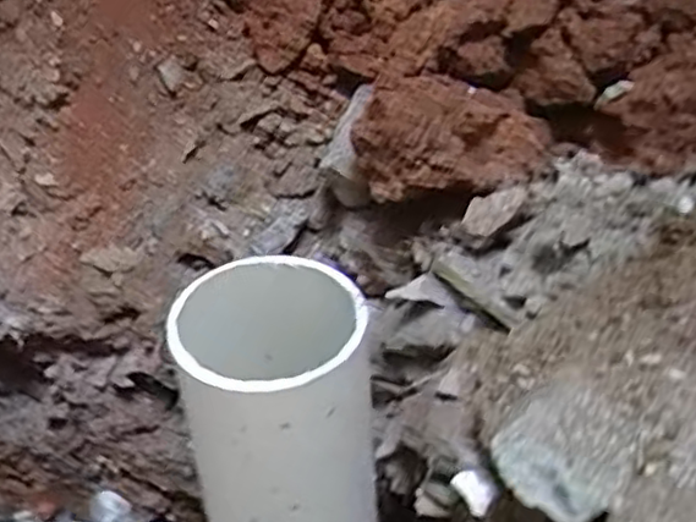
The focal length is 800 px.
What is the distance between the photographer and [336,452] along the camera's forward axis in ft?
1.174

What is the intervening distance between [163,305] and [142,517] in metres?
0.187

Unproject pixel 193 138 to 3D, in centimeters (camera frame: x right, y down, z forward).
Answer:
(-12.9, -10.2, 65.5)

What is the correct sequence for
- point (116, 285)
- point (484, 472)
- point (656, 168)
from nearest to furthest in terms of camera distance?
1. point (484, 472)
2. point (656, 168)
3. point (116, 285)

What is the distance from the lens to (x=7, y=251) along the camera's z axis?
0.625 m

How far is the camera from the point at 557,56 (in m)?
0.579

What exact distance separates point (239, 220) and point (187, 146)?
86mm

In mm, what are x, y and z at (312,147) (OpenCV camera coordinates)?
(-28, -90, 623)

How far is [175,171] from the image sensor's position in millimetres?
649

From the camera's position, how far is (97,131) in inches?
26.13

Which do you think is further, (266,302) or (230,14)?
(230,14)

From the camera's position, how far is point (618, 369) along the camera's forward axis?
0.418 metres

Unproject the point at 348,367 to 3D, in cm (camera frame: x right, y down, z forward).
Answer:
(-0.1, 4.4, 33.5)

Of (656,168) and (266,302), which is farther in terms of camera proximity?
(656,168)

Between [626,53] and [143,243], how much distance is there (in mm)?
391

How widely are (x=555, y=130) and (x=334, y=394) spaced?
1.117 feet

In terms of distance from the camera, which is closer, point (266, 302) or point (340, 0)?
point (266, 302)

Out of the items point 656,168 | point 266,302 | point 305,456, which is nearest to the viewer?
point 305,456

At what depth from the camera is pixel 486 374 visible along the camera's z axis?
48.3 cm

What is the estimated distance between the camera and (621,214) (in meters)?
0.478

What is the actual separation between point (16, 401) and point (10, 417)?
0.046 ft

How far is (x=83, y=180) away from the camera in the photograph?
650 millimetres

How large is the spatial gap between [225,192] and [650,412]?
14.07 inches
